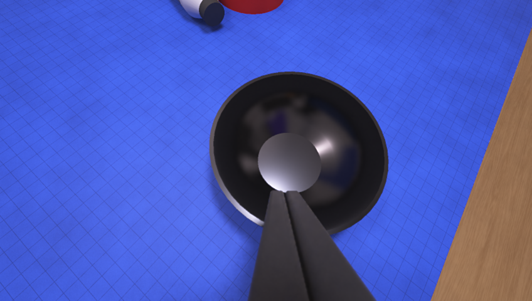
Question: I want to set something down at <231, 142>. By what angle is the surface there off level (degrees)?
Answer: Roughly 46°.

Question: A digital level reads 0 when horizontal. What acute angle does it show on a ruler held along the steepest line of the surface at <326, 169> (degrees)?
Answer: Roughly 29°.

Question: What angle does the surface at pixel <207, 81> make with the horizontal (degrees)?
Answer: Roughly 0°.

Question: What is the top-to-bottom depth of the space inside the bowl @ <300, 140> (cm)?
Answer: Roughly 5.0 cm.

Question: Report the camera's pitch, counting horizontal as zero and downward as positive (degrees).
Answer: Roughly 66°.

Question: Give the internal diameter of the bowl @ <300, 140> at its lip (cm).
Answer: Roughly 14.6 cm.

